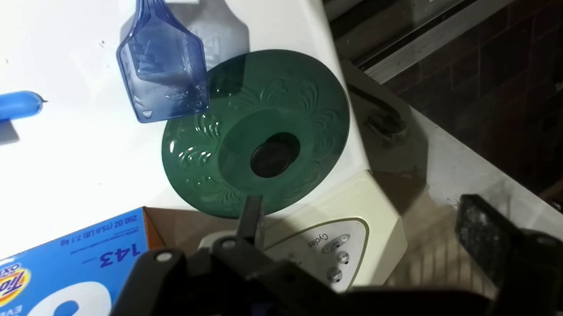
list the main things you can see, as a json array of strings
["green round dish", "translucent blue scoop", "blue printed box", "blue balloon-like object", "white appliance with a control panel", "black gripper parts"]
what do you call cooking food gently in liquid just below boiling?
simmering
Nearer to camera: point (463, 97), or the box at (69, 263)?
The box at (69, 263).
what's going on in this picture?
a robot's or handheld gripper's camera looks down at a white appliance top with a round green dish, a clear blue scoop, a blue item and a printed blue box on it.
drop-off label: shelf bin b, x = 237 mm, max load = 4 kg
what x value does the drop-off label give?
237 mm
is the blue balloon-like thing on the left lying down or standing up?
it's lying down on the white surface.
